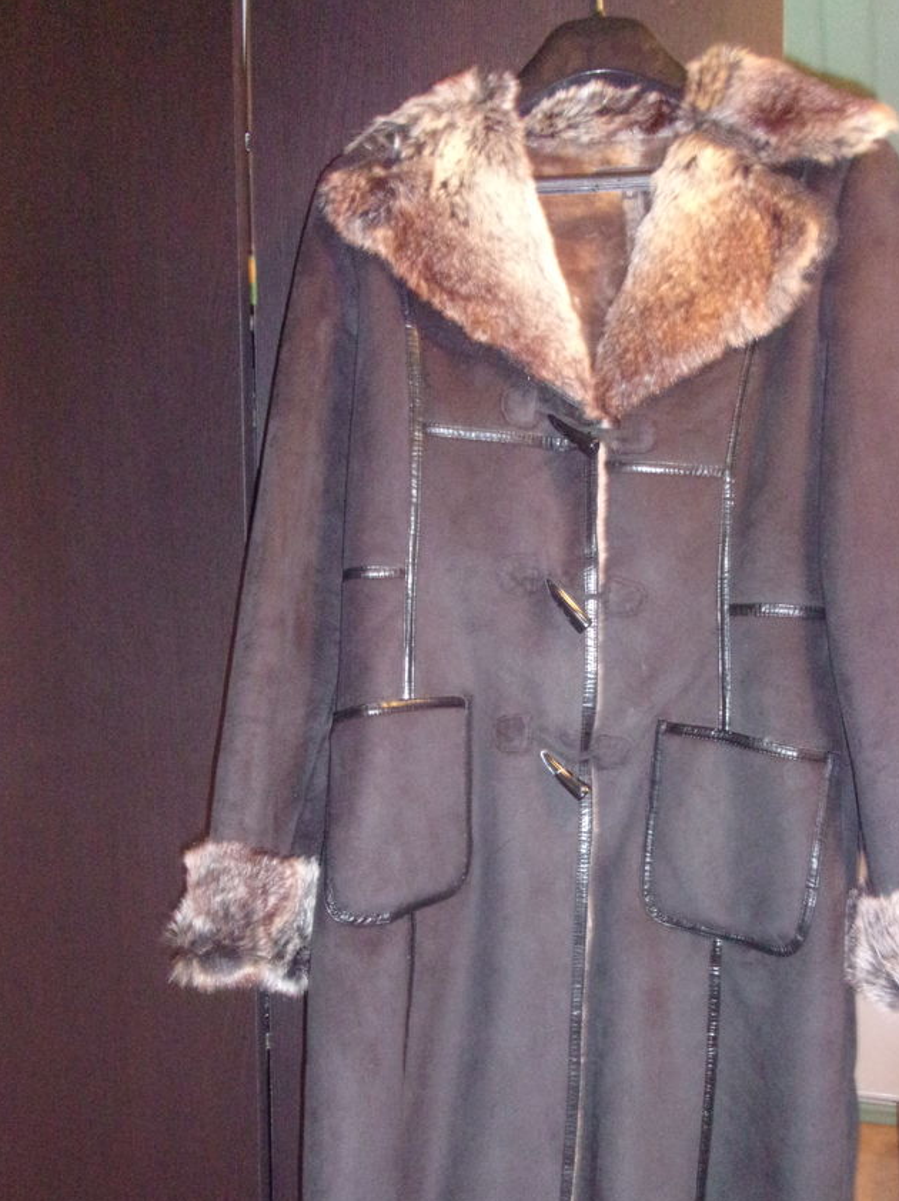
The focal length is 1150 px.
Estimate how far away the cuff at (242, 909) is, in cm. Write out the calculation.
Opposite edges: (236, 841), (236, 989)
Real size: about 12.6 cm
Apparent size = 989 - 841 = 148 px
Depth = focal length * real size / apparent size = 1150 * 12.6 / 148 = 97.9 cm
